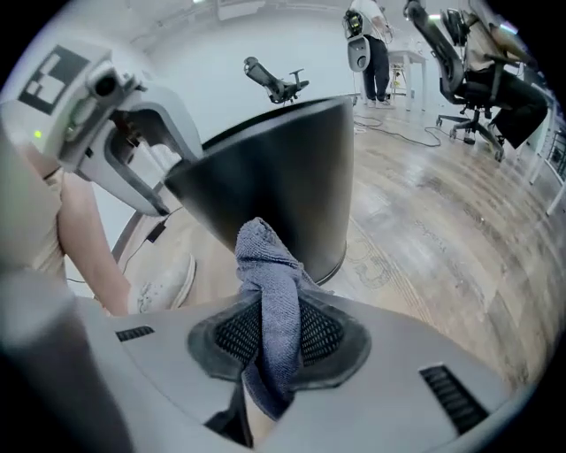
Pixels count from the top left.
[request] Report the point-to-point distance between the cloth @ column 263, row 261 and the surface at column 381, row 307. Measure in inches. Just the number.
[reply] 9
[request] Report the point-to-point distance between the surface at column 374, row 300 and the surface at column 289, row 276. Measure in inches. Just the number.
[reply] 8
[request] Report the point-to-point distance between the surface at column 343, row 272 and the surface at column 343, row 304. Measure in inches. Just the number.
[reply] 8
[request] Report the point-to-point distance between the surface at column 312, row 311 and the surface at column 167, row 287. Measure in inches. Just the number.
[reply] 15
